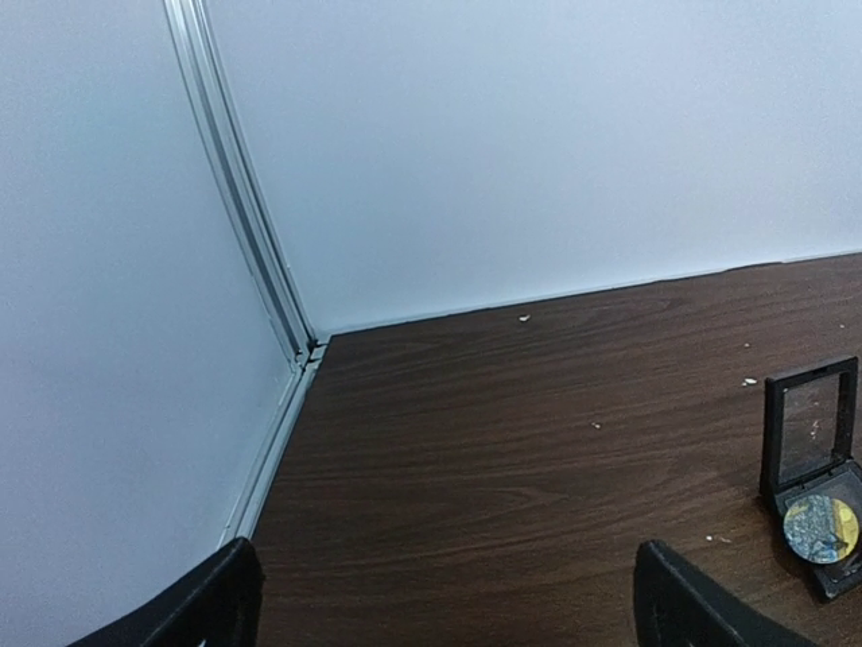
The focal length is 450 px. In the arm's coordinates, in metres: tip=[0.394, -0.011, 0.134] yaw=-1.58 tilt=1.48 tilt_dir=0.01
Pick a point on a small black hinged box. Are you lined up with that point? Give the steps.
Small black hinged box: at (810, 461)
Spot straight below the gripper: below the image
Gap right in the image ≈ 0.191 m
Gap up in the image ≈ 0.080 m
Image right, in the arm's axes = (cos(yaw), sin(yaw)) = (cos(-1.58), sin(-1.58)) = (-0.009, -1.000)
Image up, in the arm's axes = (-sin(yaw), cos(yaw)) = (1.000, -0.009)
Move = gap right × image right + gap up × image up = 0.191 × (-0.009, -1.000) + 0.080 × (1.000, -0.009) = (0.078, -0.192) m
Goal = tip + move = (0.394, -0.011) + (0.078, -0.192) = (0.472, -0.203) m
Length of the move = √(0.078² + (-0.192)²) = 0.207 m
Lined up (within 0.02 m)? 0.207 ≥ 0.02, so no
